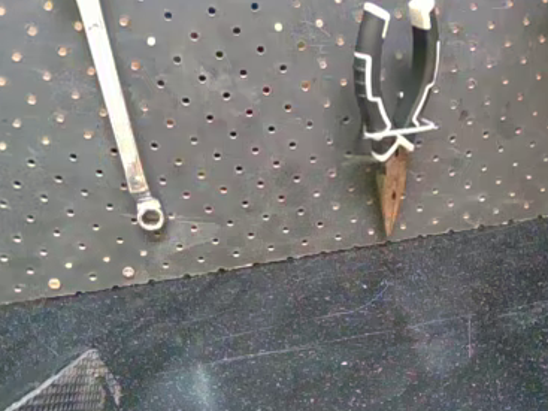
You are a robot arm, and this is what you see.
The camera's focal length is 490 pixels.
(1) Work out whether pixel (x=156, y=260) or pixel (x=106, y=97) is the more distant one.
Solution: Pixel (x=156, y=260)
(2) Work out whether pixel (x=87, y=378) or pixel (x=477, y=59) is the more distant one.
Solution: Pixel (x=477, y=59)
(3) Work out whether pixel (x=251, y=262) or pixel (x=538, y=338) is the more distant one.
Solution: Pixel (x=251, y=262)
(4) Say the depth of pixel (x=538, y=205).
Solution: 370 mm
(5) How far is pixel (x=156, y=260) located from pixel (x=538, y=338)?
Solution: 262 mm
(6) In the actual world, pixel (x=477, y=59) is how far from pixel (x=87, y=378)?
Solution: 312 mm
